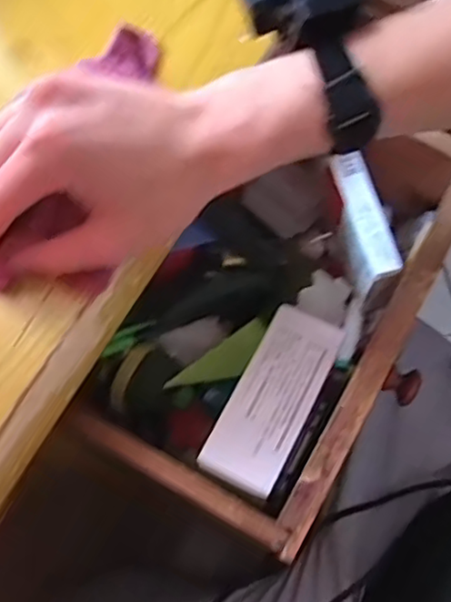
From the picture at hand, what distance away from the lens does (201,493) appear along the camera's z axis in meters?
0.360

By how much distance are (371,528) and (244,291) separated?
213 mm

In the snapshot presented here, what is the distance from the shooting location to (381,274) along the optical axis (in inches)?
16.49

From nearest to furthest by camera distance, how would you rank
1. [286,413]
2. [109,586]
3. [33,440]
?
[33,440] < [286,413] < [109,586]

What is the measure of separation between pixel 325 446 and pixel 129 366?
0.151 metres

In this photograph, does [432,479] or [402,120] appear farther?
[432,479]

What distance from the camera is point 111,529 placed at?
677mm

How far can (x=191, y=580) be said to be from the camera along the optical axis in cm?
68.1

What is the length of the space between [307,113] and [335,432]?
176 mm

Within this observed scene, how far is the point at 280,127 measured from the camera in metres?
0.311

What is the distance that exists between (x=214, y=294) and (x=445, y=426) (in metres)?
0.211

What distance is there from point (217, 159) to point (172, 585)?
0.520 m

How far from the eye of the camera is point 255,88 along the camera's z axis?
0.314m

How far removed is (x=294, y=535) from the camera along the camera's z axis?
35.0cm

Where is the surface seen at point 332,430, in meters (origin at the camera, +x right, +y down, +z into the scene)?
(0.062, 0.075, 0.370)

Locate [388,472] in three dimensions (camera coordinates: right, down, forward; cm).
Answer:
(13.1, 13.7, 51.2)

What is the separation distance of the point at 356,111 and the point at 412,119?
0.038 m

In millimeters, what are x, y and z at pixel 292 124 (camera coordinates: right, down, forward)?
(32, -84, 310)

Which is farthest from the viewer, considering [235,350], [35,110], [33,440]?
[235,350]

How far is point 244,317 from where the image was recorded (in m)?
0.499

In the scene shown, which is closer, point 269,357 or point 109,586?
point 269,357

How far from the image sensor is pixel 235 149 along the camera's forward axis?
1.020ft
